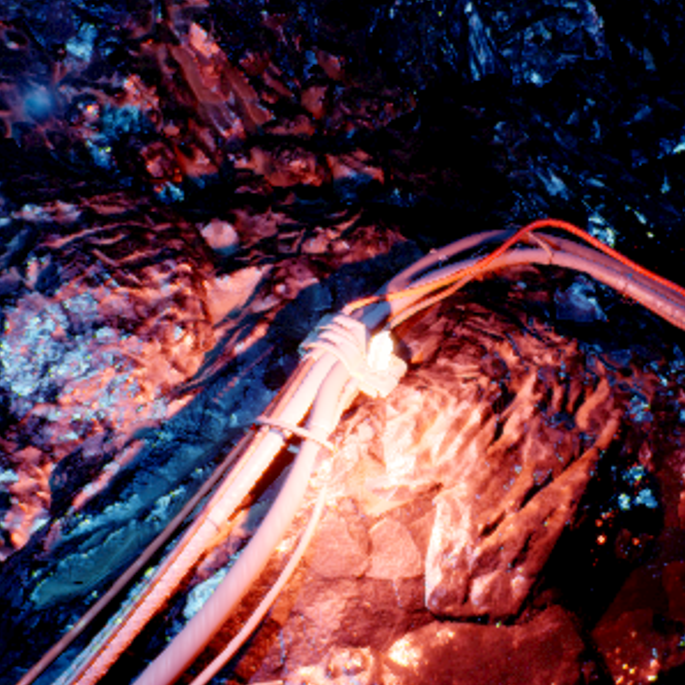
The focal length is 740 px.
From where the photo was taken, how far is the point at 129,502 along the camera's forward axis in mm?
2534

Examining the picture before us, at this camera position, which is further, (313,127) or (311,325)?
(313,127)

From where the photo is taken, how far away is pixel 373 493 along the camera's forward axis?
2.58m

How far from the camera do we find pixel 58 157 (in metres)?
3.23

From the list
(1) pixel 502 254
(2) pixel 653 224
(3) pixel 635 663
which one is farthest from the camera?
(2) pixel 653 224

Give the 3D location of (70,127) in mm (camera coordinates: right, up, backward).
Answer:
(-1142, 926, -3310)

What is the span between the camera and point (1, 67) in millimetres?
3102

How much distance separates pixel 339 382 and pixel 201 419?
524 millimetres

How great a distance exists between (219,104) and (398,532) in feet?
7.47

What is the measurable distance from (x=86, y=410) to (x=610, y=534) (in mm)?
1925

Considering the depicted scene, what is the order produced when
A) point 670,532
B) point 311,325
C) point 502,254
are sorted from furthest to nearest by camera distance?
1. point 502,254
2. point 311,325
3. point 670,532

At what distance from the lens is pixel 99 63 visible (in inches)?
131

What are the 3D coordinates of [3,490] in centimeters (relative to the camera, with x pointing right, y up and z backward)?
(-105, -46, -248)

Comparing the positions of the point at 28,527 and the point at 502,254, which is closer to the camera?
the point at 28,527

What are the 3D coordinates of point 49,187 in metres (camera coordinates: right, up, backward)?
(-1.07, 0.58, -2.90)

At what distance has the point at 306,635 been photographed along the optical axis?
2239 mm

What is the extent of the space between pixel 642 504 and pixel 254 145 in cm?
241

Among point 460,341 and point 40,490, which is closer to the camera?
point 40,490

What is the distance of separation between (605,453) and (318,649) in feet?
4.36

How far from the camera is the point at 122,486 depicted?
2567mm

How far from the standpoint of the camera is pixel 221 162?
3.70m

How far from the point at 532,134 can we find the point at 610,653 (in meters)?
2.99

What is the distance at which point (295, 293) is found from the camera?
3.14 metres
